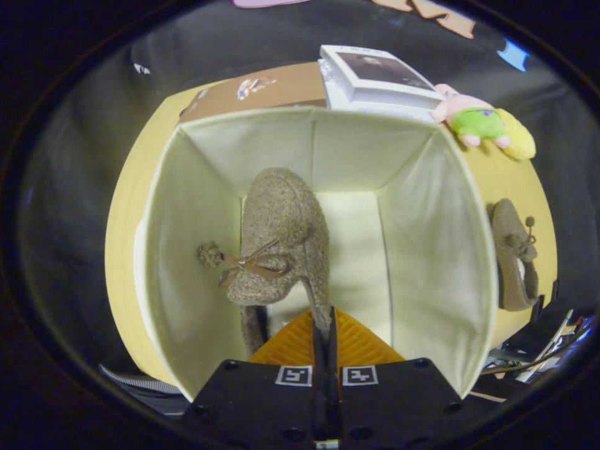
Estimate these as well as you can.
- Distance of point column 372, row 308 from the lens?
A. 396 millimeters B. 200 millimeters C. 787 millimeters D. 100 millimeters
- B
- How much more distant from the viewpoint is point column 228, row 247 than point column 279, row 349?
A. 174 millimeters B. 117 millimeters
- B
- Tell me how far into the scene point column 247, row 166 sits, measured from the camera.
A. 179 millimeters B. 279 millimeters
- A
